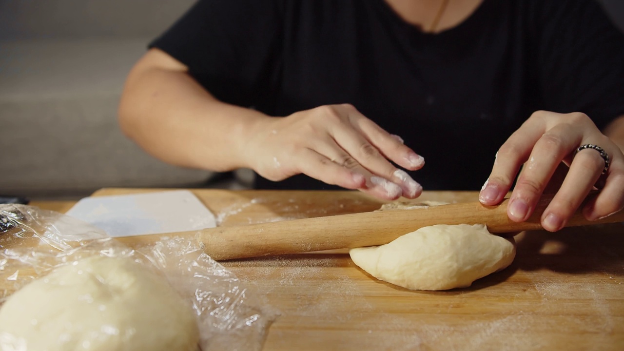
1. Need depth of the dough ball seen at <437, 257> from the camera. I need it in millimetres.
439 millimetres
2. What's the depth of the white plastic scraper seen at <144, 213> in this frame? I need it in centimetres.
56.3 centimetres
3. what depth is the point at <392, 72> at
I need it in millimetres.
650 millimetres
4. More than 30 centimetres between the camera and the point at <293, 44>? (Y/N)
Y
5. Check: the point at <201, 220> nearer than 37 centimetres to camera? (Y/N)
N
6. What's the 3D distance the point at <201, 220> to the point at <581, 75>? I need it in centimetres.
42.6 centimetres
